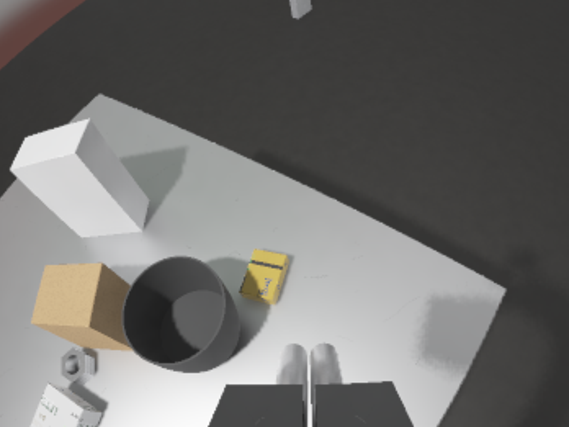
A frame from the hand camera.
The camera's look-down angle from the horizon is 56°.
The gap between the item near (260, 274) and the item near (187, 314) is 10 mm.
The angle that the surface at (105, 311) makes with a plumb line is 0°.
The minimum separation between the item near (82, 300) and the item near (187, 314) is 20 mm.
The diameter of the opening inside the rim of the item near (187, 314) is 107 mm.
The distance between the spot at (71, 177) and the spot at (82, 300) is 144 mm.
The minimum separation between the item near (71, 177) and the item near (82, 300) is 93 mm.
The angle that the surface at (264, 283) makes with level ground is 0°.
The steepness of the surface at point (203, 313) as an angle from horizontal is 0°.
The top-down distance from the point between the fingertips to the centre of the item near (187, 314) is 172 mm.
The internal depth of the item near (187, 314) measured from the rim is 72 mm.
